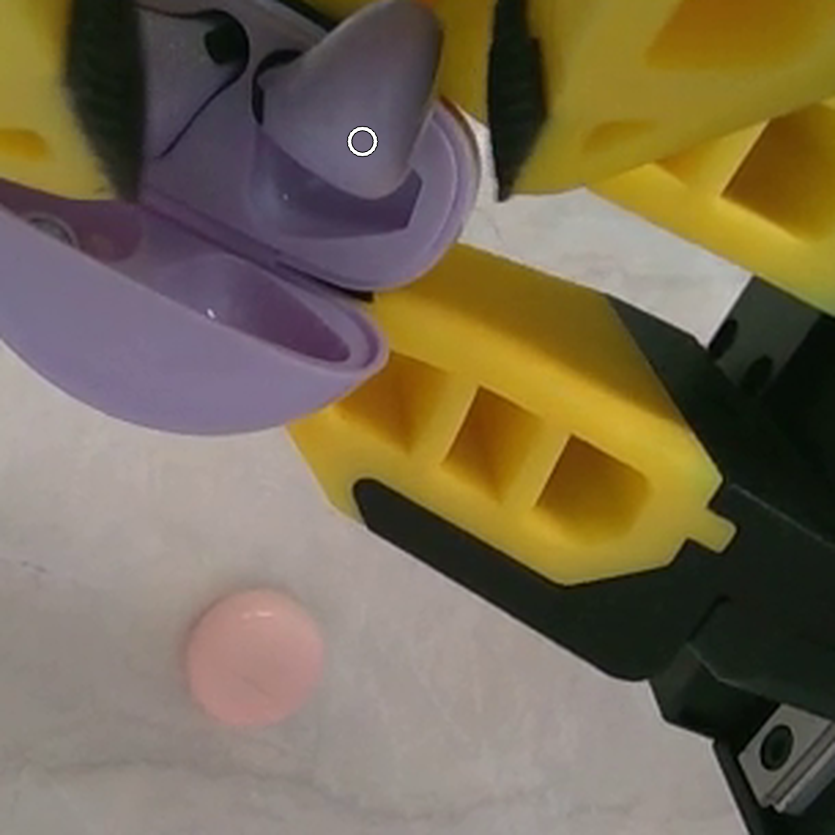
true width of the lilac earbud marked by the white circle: 16 mm
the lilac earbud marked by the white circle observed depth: 95 mm
